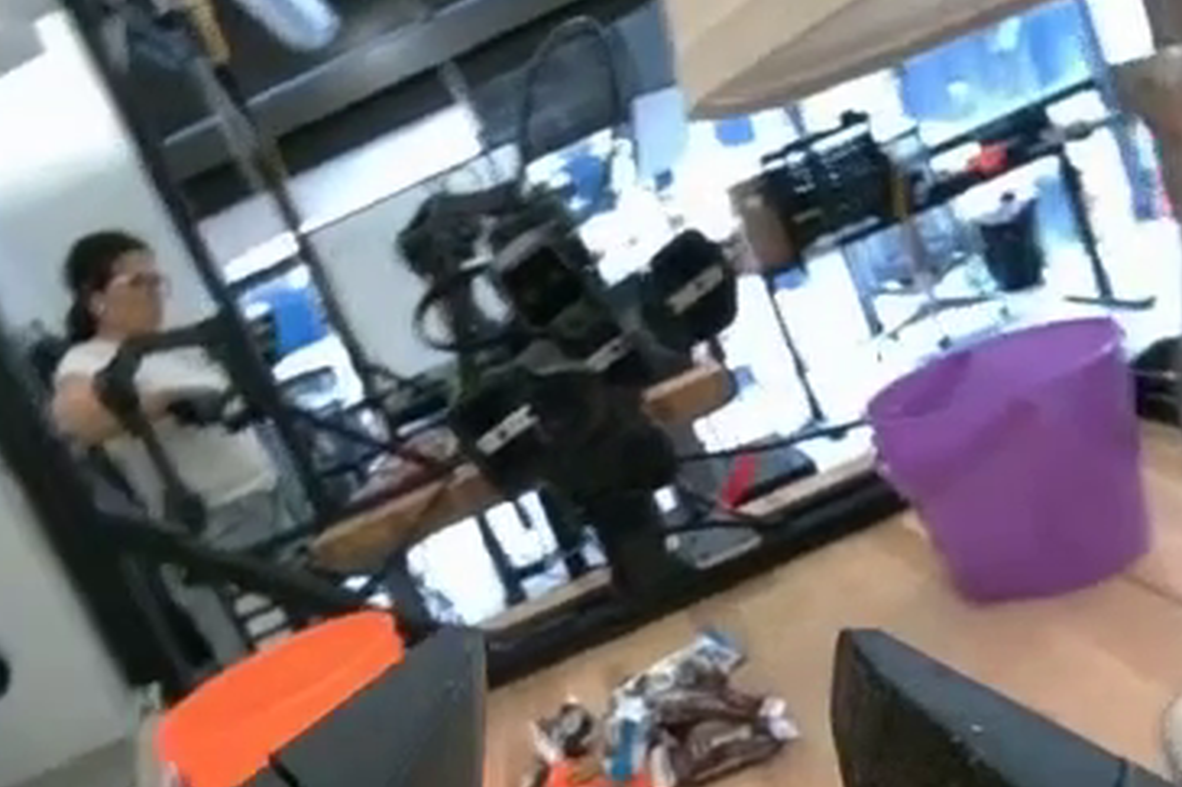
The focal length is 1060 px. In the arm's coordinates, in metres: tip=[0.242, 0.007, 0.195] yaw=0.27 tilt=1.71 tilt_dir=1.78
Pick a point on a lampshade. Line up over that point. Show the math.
Lampshade: at (798, 8)
Spot straight below the gripper: below the picture
Offset right in the picture ≈ 0.071 m
Offset up in the picture ≈ 0.142 m
Picture right, in the arm's axes = (cos(yaw), sin(yaw)) = (cos(0.27), sin(0.27)) = (0.964, 0.267)
Picture up, in the arm's axes = (-sin(yaw), cos(yaw)) = (-0.267, 0.964)
Move = offset right · picture right + offset up · picture up = 0.071 · (0.964, 0.267) + 0.142 · (-0.267, 0.964) = (0.031, 0.156) m
New position = tip + move = (0.242, 0.007) + (0.031, 0.156) = (0.273, 0.163) m
Distance to move = √(0.031² + 0.156²) = 0.159 m
Lined up before moving (within 0.02 m)? 0.159 ≥ 0.02, so no
